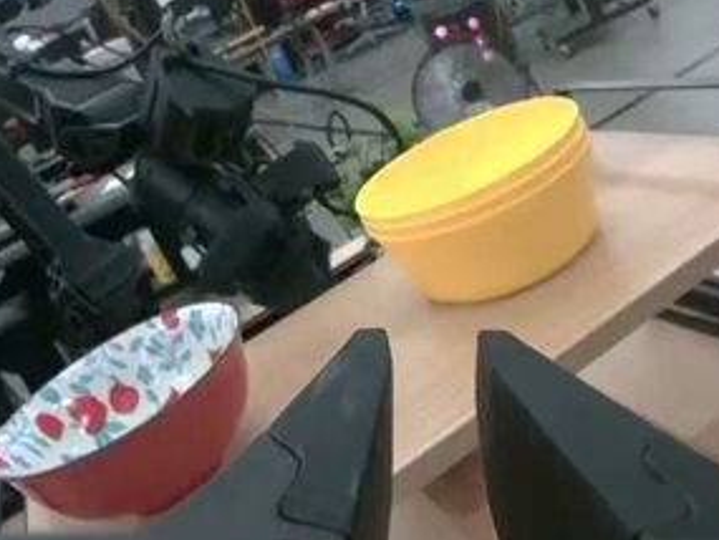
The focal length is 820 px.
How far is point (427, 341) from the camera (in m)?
0.39
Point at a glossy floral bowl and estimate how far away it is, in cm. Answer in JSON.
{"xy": [107, 450], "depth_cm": 30.2}
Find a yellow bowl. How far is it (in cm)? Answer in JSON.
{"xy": [470, 261], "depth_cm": 37.4}
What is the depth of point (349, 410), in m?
0.08
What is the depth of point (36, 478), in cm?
30.3
